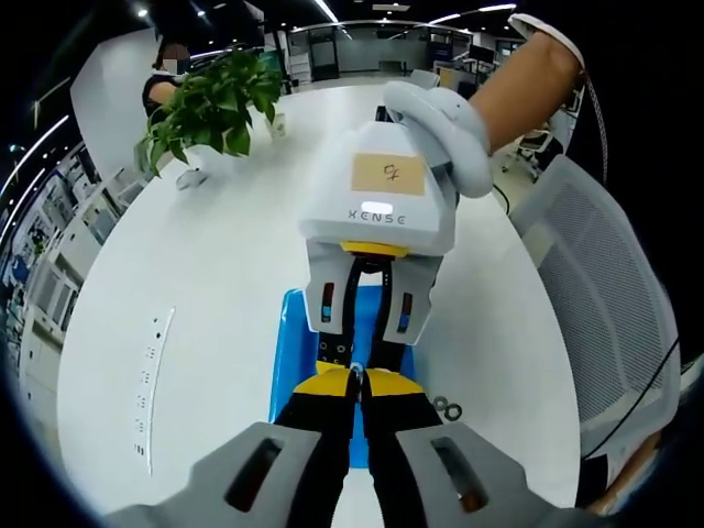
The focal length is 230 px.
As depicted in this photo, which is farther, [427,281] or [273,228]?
[273,228]

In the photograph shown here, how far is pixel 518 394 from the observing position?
184mm

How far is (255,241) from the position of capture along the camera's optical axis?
0.35 metres

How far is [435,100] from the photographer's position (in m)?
0.07

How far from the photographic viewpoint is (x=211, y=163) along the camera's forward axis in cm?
49.8

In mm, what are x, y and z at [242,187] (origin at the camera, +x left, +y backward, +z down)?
(264, -469, -180)

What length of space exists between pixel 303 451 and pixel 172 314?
0.36m

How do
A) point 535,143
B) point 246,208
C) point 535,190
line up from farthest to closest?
point 535,143 > point 246,208 > point 535,190

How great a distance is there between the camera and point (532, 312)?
0.24 metres

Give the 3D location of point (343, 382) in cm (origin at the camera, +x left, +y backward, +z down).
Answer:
(0.6, -9.7, 5.4)

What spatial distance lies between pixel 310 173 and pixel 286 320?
362 millimetres

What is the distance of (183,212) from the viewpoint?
0.44 meters

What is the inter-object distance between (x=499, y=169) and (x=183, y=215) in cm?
239.7

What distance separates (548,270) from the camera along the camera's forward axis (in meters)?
0.30

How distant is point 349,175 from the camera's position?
0.247 ft

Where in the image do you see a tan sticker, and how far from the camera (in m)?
(387, 172), 0.073 m

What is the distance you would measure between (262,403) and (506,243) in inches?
15.93

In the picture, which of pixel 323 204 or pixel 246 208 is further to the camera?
pixel 246 208
